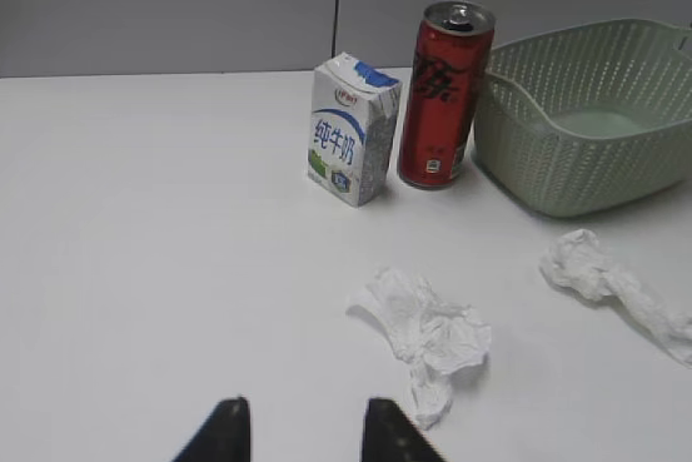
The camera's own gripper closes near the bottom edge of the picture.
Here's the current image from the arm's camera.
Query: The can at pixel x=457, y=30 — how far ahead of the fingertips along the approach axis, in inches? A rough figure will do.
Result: That'd be 15 inches.
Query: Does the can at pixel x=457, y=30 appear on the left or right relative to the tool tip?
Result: Right for the can at pixel x=457, y=30.
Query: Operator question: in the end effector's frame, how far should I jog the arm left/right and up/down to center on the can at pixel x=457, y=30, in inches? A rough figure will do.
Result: Move the gripper 5 inches to the right and 3 inches up.
